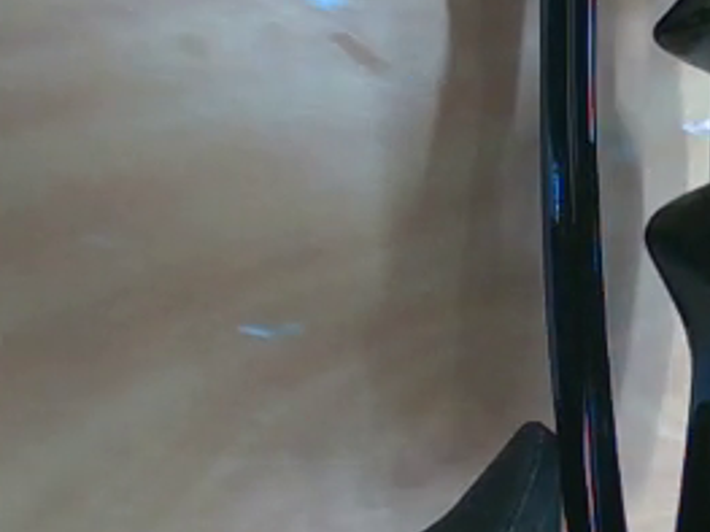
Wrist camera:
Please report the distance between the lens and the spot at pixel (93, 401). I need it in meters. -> 0.140
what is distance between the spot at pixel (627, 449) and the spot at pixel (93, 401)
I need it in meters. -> 0.079
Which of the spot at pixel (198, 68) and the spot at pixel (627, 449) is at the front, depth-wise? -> spot at pixel (198, 68)
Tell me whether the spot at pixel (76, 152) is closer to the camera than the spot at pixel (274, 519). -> Yes
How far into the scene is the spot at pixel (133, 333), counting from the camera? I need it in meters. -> 0.139
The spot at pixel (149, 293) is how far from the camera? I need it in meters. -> 0.138
